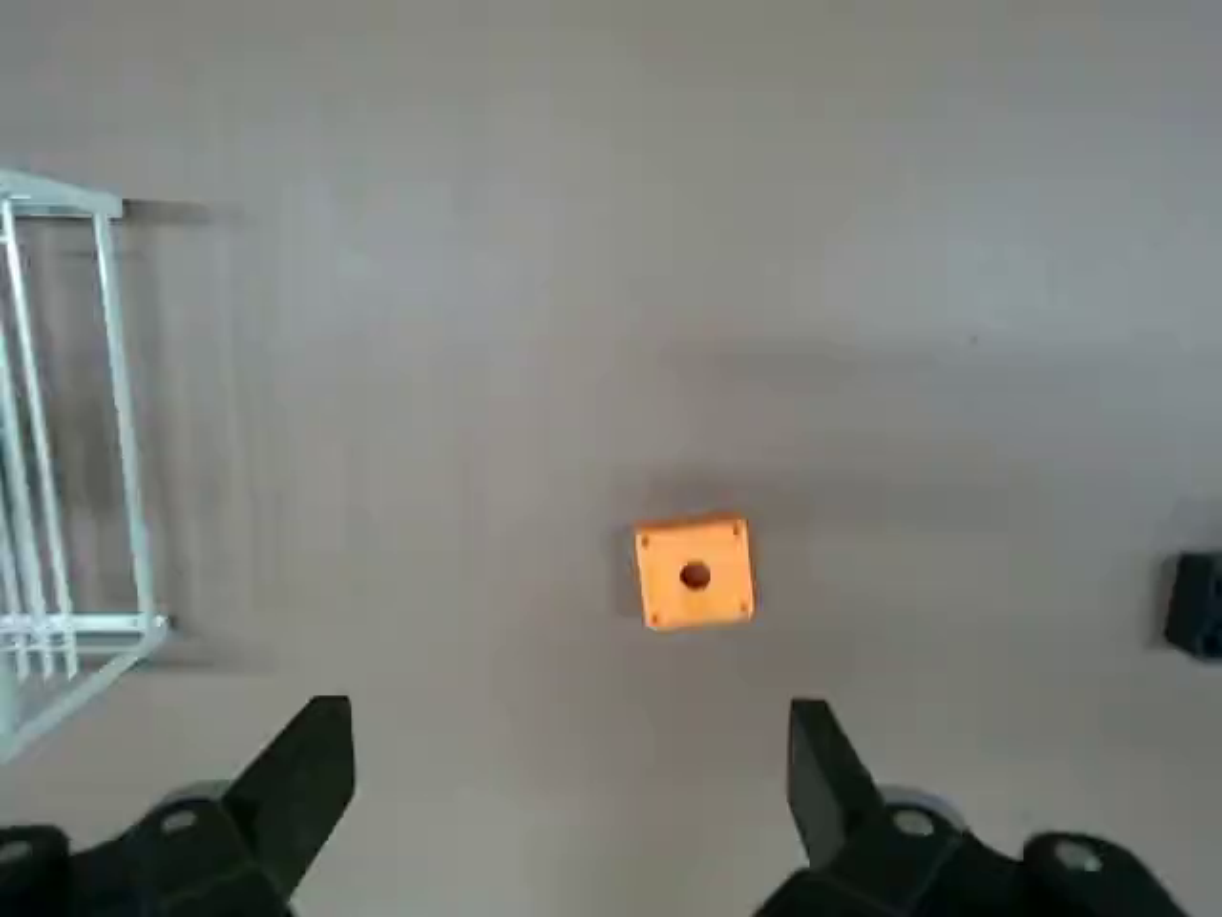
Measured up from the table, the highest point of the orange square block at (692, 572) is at 0.036 metres.
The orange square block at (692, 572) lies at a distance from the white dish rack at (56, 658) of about 0.473 metres.
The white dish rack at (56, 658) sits 0.544 metres from the camera.
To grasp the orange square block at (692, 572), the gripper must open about 0.078 metres.
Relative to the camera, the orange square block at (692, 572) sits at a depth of 0.522 metres.
